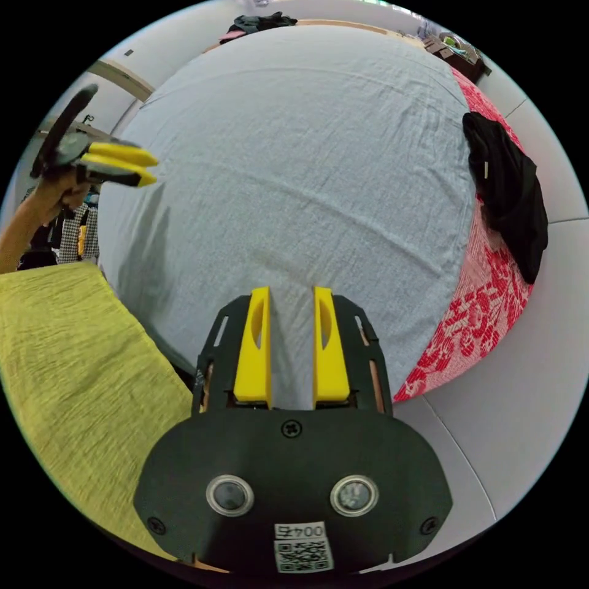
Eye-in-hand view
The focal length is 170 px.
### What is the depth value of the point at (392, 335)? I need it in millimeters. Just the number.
284

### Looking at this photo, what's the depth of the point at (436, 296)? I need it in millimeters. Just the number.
259

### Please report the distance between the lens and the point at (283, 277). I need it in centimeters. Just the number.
30.8

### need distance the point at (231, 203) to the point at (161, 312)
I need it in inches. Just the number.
12.9

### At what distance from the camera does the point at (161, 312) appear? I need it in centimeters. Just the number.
37.6

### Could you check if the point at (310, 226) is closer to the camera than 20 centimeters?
no

